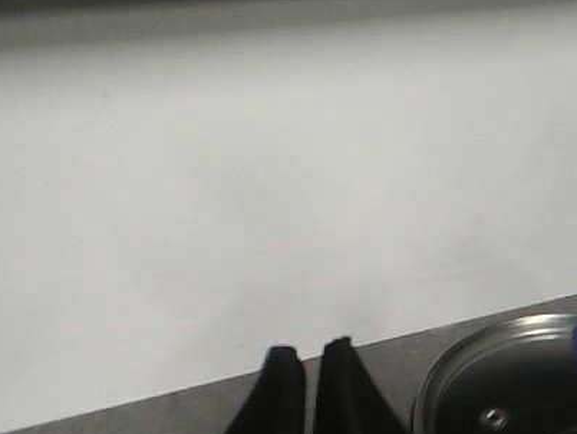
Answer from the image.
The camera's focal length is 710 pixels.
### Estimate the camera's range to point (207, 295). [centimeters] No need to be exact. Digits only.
49

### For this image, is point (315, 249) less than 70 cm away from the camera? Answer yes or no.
Yes

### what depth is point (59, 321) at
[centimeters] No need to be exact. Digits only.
46

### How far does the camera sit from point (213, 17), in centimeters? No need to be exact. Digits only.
41

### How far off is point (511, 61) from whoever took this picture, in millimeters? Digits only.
491

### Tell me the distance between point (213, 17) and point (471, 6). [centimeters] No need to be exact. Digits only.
17

